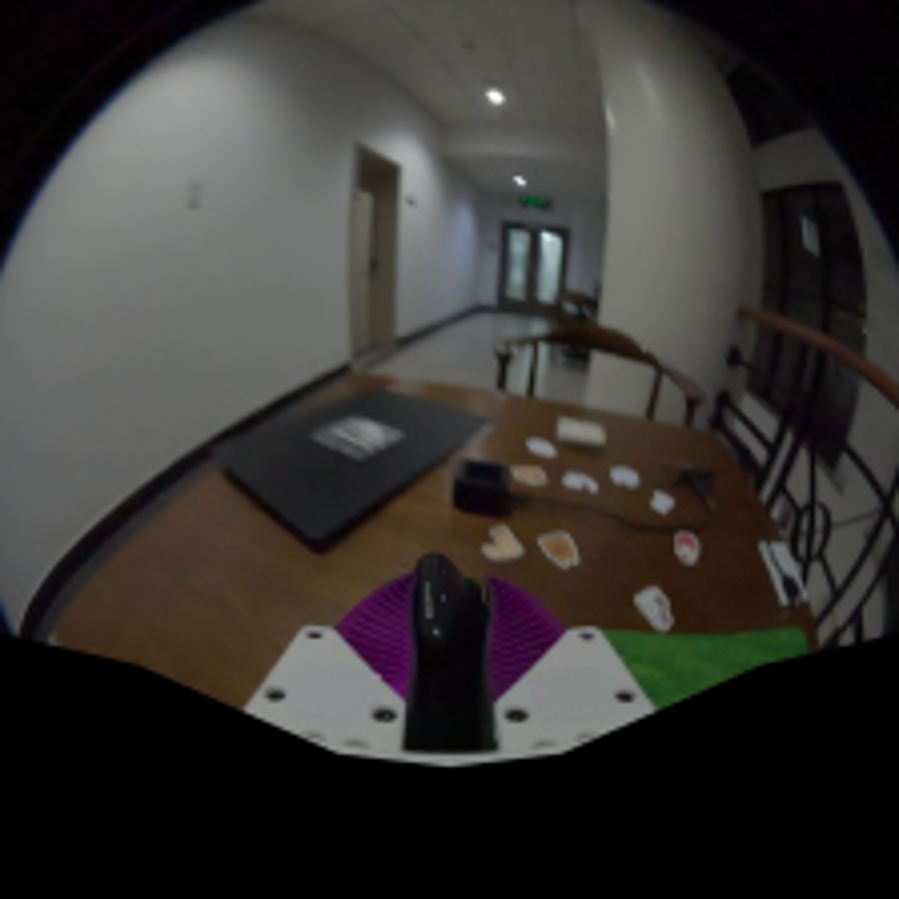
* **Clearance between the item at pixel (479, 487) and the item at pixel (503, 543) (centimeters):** 1.7 centimeters
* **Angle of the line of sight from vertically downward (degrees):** 60°
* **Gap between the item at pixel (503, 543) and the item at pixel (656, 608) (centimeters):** 10.6 centimeters
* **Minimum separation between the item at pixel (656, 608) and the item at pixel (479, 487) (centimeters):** 14.2 centimeters
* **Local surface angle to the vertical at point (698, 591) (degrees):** 90°
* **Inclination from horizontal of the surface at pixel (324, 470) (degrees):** 1°
